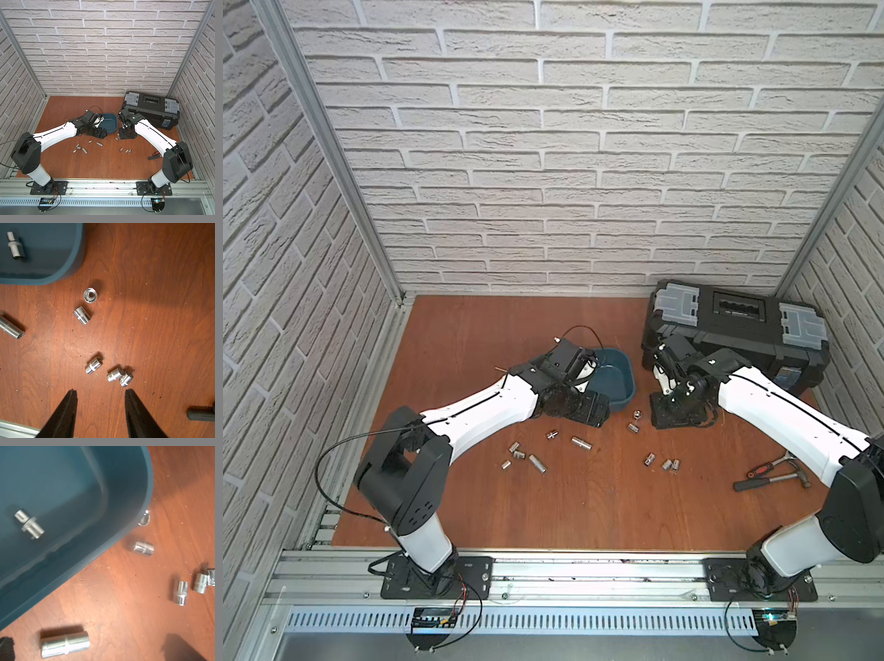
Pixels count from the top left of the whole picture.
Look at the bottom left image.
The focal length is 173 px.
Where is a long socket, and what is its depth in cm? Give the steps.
Position in the image: (64, 645)
Opposite edges: (41, 648), (89, 640)
Apparent size = √((89 − 41)² + (648 − 640)²) = 49 px
Physical size ≈ 4.8 cm
Depth = focal length × physical size ÷ apparent size = 173 × 4.8 ÷ 49 = 16.9 cm
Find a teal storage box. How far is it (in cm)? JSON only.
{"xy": [128, 451], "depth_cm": 15.3}
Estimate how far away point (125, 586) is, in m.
0.210
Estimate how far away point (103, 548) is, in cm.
12.8
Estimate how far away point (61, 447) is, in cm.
18.3
